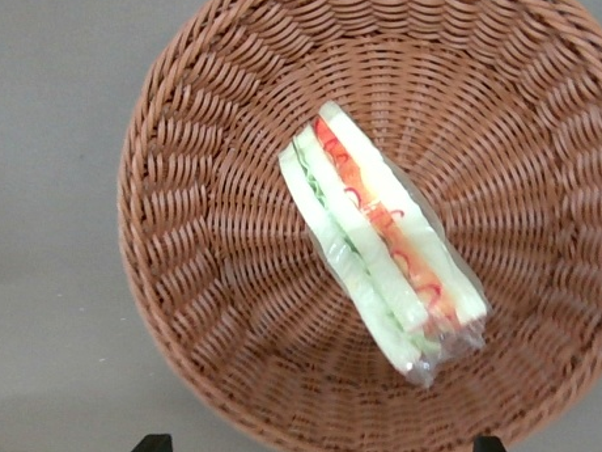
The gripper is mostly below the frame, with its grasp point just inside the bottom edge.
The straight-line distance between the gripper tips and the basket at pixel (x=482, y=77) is 0.23 metres.
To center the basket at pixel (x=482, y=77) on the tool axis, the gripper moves 0.08 metres right and 0.15 metres up.
